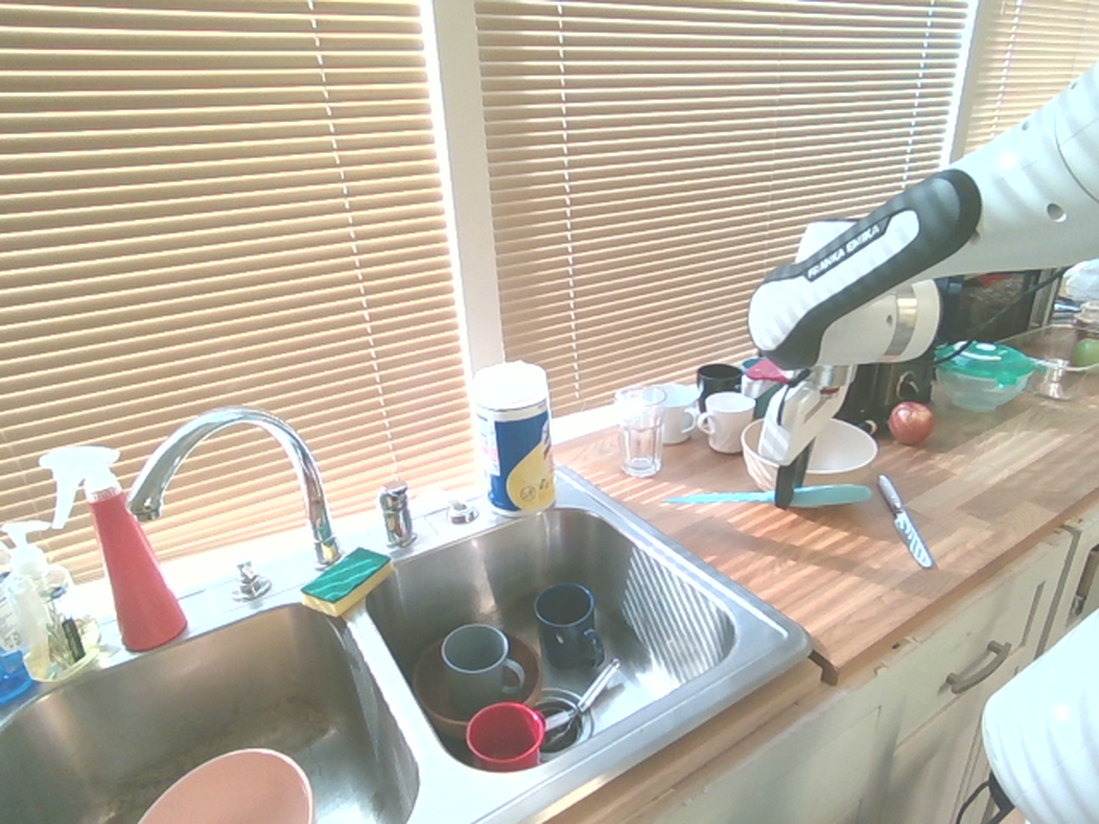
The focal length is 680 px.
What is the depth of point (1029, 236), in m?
0.447
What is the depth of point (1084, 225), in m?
0.425
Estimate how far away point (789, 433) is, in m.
0.728
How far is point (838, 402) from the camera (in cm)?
86.0
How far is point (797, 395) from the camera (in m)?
0.738
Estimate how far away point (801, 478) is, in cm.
85.0
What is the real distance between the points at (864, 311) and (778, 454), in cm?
18.8
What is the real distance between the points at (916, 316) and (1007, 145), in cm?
20.1
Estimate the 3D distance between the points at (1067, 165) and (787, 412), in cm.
35.5
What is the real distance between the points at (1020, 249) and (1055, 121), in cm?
8.1
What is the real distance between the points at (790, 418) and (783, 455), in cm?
4.3
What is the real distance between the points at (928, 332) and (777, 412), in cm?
16.2
